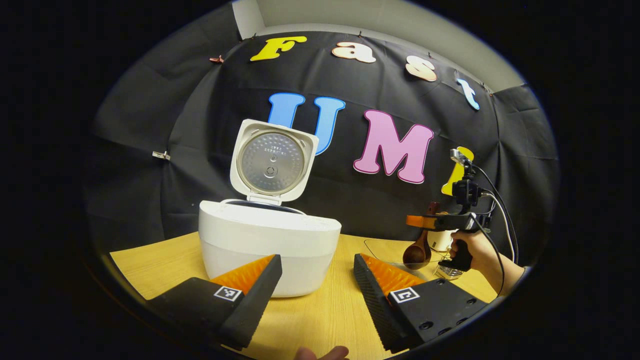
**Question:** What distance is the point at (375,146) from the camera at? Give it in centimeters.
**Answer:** 63.3 centimeters

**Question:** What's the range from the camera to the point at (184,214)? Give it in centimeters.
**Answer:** 61.2 centimeters

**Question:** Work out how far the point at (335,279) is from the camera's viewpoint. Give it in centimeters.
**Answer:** 34.5 centimeters

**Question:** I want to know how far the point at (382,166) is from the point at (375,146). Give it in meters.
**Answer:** 0.102 meters

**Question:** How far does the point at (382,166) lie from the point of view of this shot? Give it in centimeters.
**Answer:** 65.6 centimeters

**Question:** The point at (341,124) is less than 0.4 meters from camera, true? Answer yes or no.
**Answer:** no

